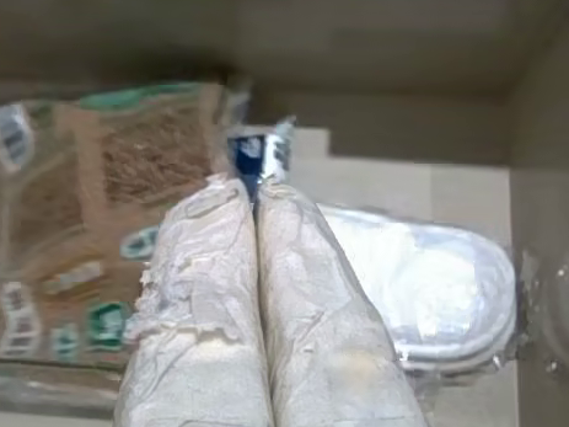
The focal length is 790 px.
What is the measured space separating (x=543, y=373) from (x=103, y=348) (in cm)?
26.8

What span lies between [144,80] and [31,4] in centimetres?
11.0

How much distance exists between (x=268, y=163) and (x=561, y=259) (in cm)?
18.2

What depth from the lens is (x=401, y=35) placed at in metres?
0.541

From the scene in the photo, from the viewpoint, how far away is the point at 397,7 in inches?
20.05

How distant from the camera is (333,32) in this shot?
0.538 metres

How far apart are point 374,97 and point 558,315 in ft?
0.711

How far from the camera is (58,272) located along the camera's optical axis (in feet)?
1.569

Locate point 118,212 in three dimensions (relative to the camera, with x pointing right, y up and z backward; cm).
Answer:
(-10.3, 0.1, -47.4)

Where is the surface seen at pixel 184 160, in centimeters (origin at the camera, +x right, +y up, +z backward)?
(-6.2, 3.2, -47.6)

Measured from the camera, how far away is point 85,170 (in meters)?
0.498

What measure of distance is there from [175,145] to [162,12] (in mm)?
96

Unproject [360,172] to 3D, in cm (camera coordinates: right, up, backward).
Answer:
(5.2, 2.9, -58.9)

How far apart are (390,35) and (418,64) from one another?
0.044 metres

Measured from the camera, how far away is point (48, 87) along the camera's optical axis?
0.592 meters

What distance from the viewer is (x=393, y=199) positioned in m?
0.582

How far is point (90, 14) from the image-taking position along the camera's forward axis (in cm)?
51.9

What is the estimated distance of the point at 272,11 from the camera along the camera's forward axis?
0.515m
